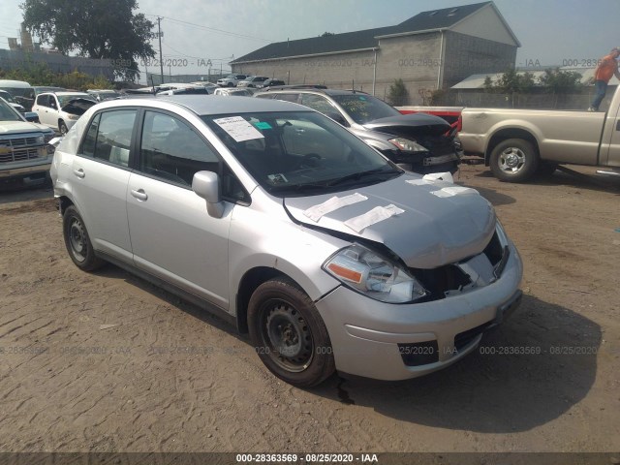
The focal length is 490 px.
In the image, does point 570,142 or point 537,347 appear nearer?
point 537,347

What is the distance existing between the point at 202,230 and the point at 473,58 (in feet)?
135

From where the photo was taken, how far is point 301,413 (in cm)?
289

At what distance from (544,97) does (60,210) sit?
26389mm

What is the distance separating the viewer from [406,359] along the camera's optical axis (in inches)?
106

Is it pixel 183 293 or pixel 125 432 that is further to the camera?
pixel 183 293

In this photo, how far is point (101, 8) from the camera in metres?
53.2

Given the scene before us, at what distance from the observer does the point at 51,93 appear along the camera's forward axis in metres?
16.9

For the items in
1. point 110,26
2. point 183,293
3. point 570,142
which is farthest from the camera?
point 110,26

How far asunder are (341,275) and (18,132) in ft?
27.3

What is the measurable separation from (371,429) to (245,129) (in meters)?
2.24

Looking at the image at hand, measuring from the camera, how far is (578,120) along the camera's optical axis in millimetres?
8430

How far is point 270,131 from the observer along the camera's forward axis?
3801 millimetres

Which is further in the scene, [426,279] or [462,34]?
[462,34]

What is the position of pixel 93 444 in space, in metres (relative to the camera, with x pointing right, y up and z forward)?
(-1.19, -1.17, 2.68)

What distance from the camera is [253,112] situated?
3938 mm

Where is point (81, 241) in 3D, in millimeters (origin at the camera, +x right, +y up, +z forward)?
(-2349, -95, 5020)

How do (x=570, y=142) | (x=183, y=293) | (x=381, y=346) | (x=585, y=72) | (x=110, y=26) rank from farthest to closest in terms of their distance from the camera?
(x=110, y=26) > (x=585, y=72) > (x=570, y=142) > (x=183, y=293) > (x=381, y=346)

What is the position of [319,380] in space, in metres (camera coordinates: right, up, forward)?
(0.06, -0.89, 2.95)

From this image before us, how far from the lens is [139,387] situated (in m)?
3.17

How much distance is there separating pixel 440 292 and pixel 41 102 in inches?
721

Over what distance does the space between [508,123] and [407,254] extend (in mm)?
7532

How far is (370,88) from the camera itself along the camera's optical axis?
41500 millimetres
